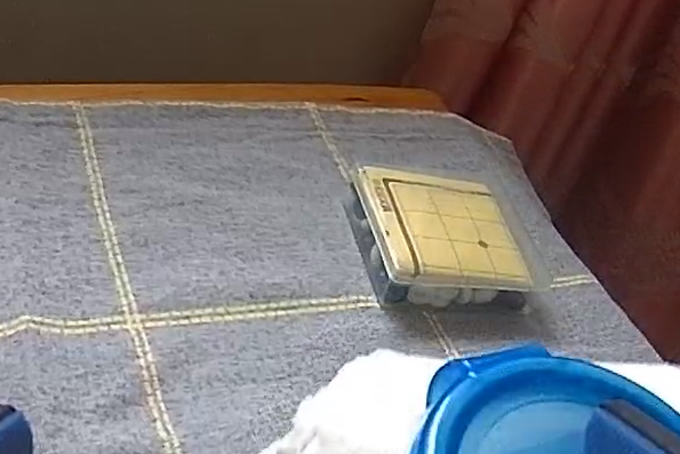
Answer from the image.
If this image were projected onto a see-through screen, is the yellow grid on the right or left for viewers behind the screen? left
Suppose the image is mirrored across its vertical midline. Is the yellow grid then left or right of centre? left
